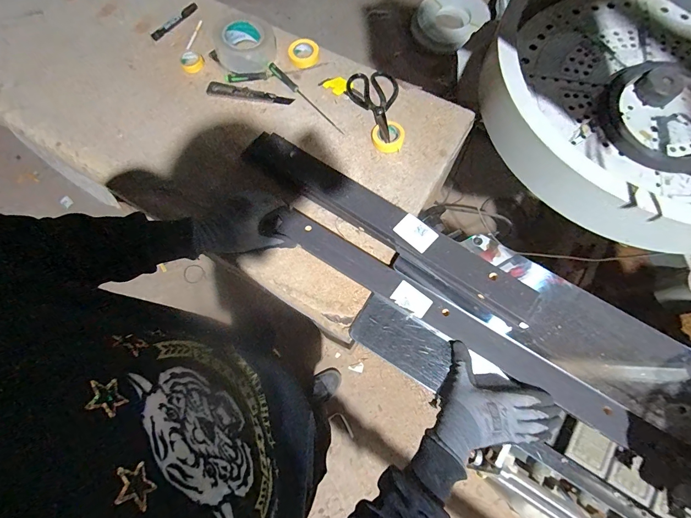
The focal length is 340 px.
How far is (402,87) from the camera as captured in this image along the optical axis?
70.2cm

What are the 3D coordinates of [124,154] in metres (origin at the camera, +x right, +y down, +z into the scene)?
(-0.450, -0.213, 0.682)

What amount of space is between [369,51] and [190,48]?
5.787 feet

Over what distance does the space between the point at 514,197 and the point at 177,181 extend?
4.776 ft

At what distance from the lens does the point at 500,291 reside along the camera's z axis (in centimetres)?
48.0

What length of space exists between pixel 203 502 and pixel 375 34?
2.499m

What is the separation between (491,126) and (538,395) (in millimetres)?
518

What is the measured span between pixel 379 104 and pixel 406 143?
0.105 metres

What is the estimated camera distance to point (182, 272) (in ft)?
5.074

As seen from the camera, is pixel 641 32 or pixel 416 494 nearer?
pixel 416 494

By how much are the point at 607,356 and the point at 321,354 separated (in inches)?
44.00

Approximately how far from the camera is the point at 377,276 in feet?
1.836

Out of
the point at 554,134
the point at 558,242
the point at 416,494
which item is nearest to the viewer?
the point at 416,494

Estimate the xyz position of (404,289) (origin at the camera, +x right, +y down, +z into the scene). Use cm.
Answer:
(9.7, 5.1, 55.8)

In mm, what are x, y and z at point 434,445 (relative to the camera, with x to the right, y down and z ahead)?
(119, 248, 446)

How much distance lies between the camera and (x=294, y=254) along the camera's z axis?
0.599m

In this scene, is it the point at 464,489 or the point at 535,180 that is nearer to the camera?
the point at 535,180

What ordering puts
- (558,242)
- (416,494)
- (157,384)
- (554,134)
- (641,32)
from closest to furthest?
1. (157,384)
2. (416,494)
3. (554,134)
4. (641,32)
5. (558,242)

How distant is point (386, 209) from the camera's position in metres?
0.537

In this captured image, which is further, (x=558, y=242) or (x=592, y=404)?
(x=558, y=242)

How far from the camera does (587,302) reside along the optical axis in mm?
541

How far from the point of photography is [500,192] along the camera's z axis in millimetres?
1579

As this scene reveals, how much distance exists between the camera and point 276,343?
1.531m
